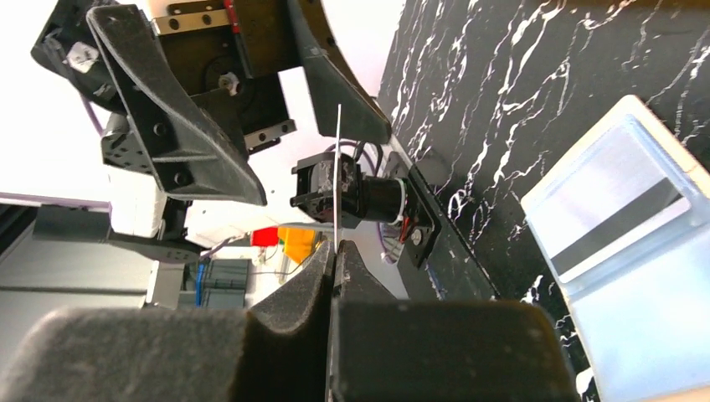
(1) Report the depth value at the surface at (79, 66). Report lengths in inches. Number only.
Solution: 9.7
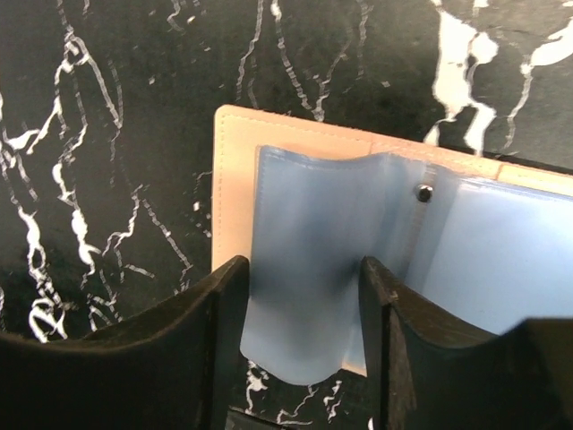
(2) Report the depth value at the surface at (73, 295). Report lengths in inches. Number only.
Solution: 8.7
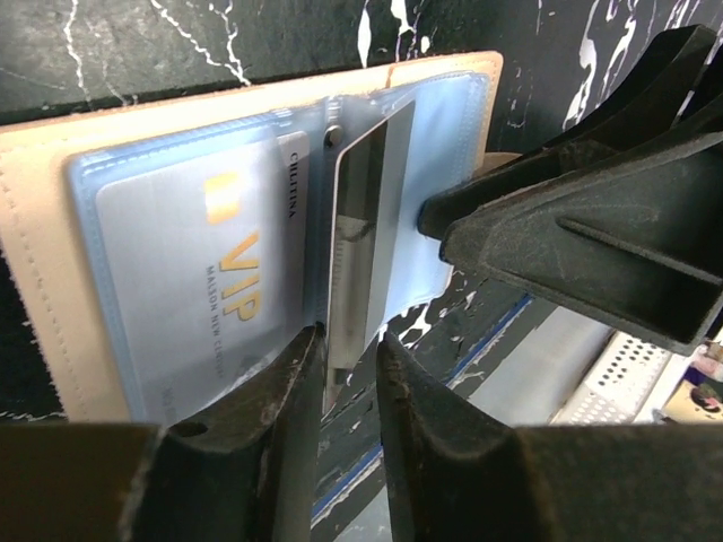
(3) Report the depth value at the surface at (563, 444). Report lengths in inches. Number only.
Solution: 1.3
